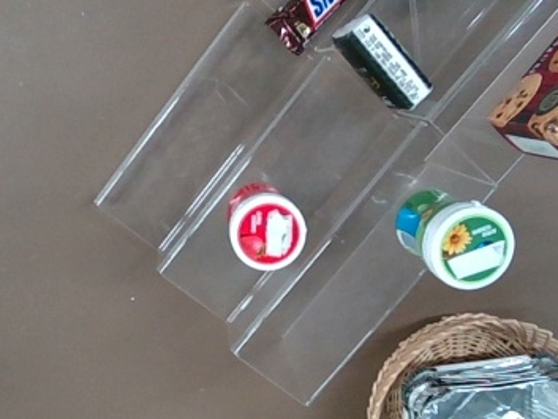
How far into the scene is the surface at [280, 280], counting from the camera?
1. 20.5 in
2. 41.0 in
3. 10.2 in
1
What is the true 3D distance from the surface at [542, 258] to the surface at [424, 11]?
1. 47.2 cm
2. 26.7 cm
2
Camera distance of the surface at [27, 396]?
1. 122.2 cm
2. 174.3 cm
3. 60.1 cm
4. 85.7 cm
3
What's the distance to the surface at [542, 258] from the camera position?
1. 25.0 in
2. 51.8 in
1
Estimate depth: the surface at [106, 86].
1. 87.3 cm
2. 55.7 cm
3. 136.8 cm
2
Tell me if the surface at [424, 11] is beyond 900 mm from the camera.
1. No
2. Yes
1
